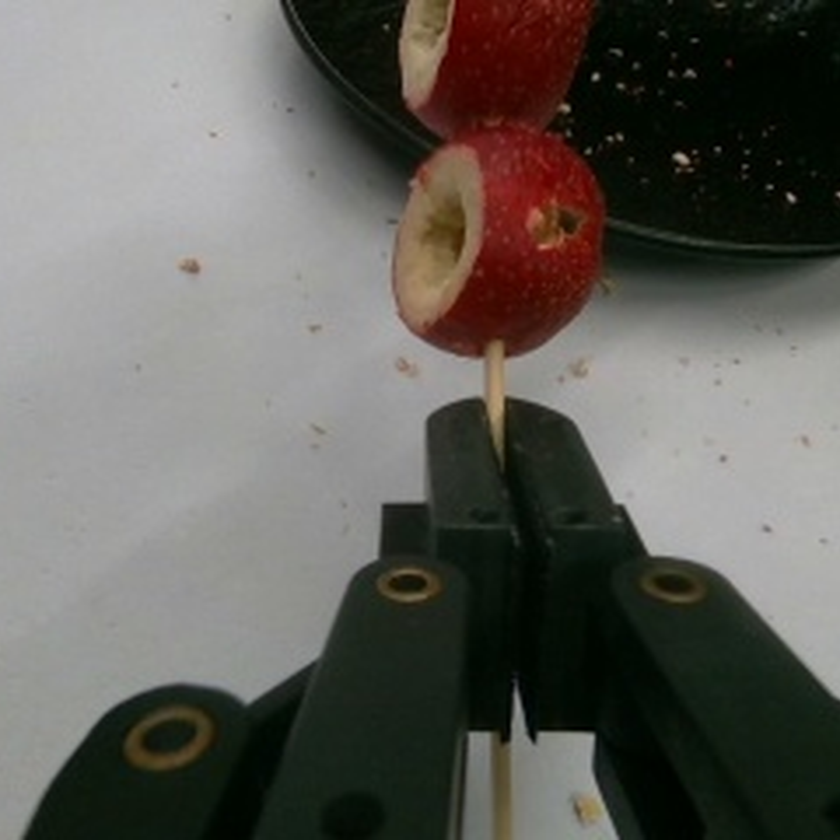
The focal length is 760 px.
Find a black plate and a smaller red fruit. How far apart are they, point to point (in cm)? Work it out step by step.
Black plate: at (775, 124), depth: about 21.6 cm
Smaller red fruit: at (498, 253), depth: about 8.5 cm
Gap across the image: about 11.6 cm
Depth gap = 21.6 - 8.5 = 13.1 cm
Distance = sqrt(gap across the image^2 + depth gap^2) = sqrt(11.6^2 + 13.1^2) = 17.5 cm
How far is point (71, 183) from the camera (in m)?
0.180
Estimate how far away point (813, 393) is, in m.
0.173
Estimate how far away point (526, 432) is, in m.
0.097
